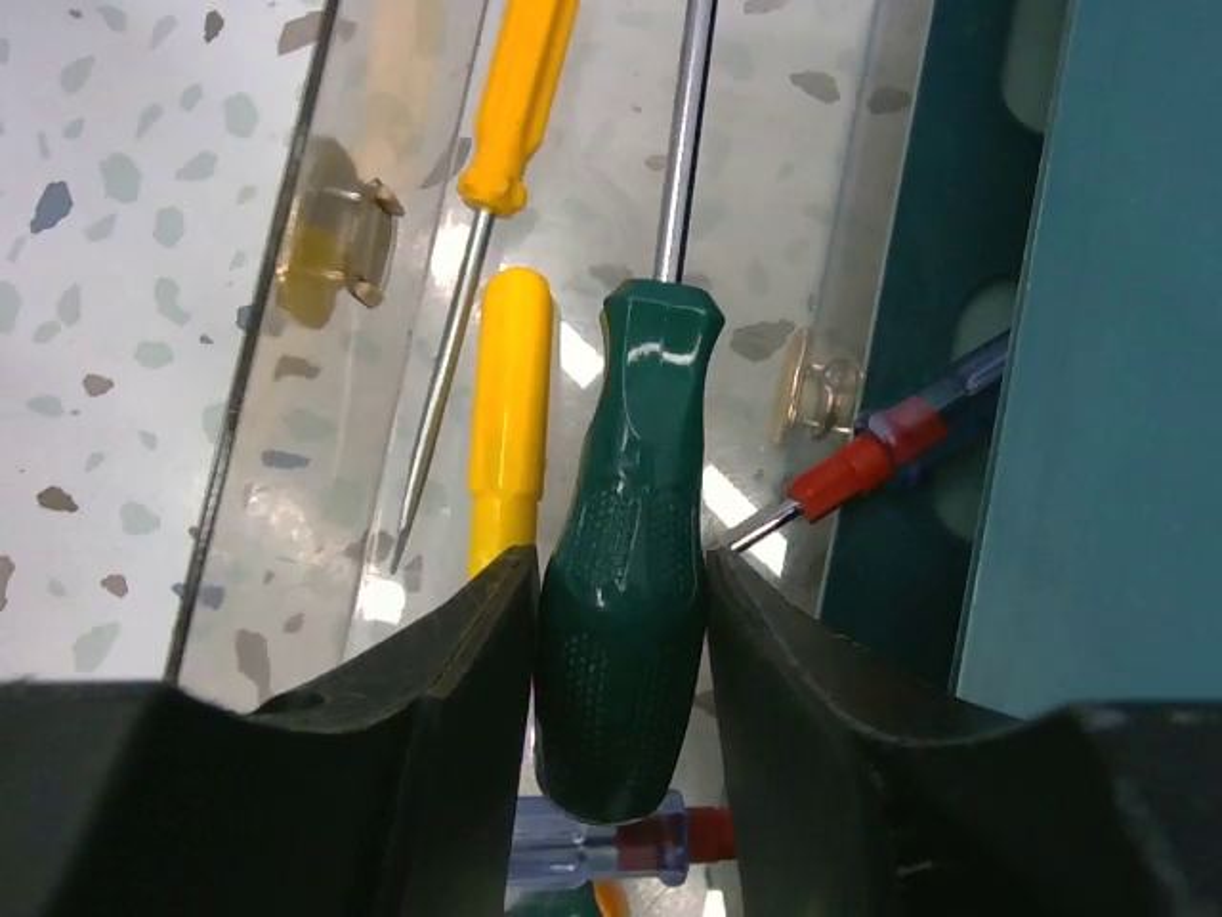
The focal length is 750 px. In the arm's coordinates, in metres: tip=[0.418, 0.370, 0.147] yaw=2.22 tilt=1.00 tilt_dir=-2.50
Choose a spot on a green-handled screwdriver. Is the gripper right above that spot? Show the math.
Green-handled screwdriver: pixel (625, 593)
Going straight down, the gripper lands at: (619, 560)
Error right in the image ≈ 0.001 m
Error up in the image ≈ -0.006 m
Image right, in the arm's axes = (cos(yaw), sin(yaw)) = (cos(2.22), sin(2.22)) = (-0.605, 0.797)
Image up, in the arm's axes = (-sin(yaw), cos(yaw)) = (-0.797, -0.605)
Move = error right × image right + error up × image up = 0.001 × (-0.605, 0.797) + (-0.006) × (-0.797, -0.605) = (0.004, 0.004) m
New position = tip + move = (0.418, 0.370) + (0.004, 0.004) = (0.422, 0.374) m
Length of the move = √(0.004² + 0.004²) = 0.006 m
Lined up (within 0.02 m)? 0.006 < 0.02, so yes
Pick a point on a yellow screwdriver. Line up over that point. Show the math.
Yellow screwdriver: pixel (527, 58)
Going straight down, the gripper lands at: (619, 560)
Error right in the image ≈ -0.023 m
Error up in the image ≈ 0.119 m
Image right, in the arm's axes = (cos(yaw), sin(yaw)) = (cos(2.22), sin(2.22)) = (-0.605, 0.797)
Image up, in the arm's axes = (-sin(yaw), cos(yaw)) = (-0.797, -0.605)
Move = error right × image right + error up × image up = -0.023 × (-0.605, 0.797) + 0.119 × (-0.797, -0.605) = (-0.081, -0.090) m
New position = tip + move = (0.418, 0.370) + (-0.081, -0.090) = (0.337, 0.280) m
Length of the move = √((-0.081)² + (-0.090)²) = 0.121 m
Lined up to begin with (within 0.02 m)? 0.121 ≥ 0.02, so no
